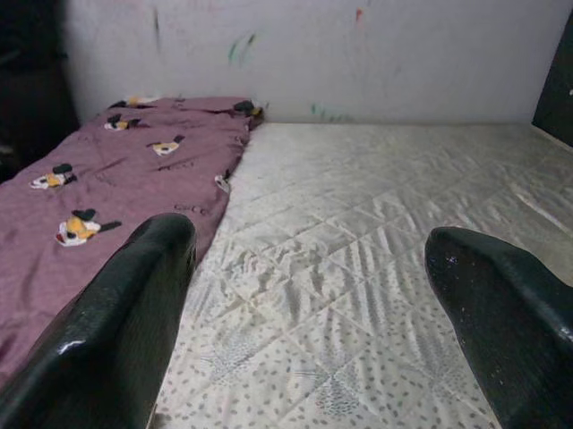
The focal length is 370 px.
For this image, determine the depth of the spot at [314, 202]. 893 millimeters
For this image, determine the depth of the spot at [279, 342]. 545 millimeters
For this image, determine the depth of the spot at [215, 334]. 559 millimeters
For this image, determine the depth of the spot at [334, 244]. 750 millimeters
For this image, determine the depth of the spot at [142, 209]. 828 millimeters
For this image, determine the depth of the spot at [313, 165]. 1072 millimeters
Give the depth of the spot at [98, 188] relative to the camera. 918 millimeters
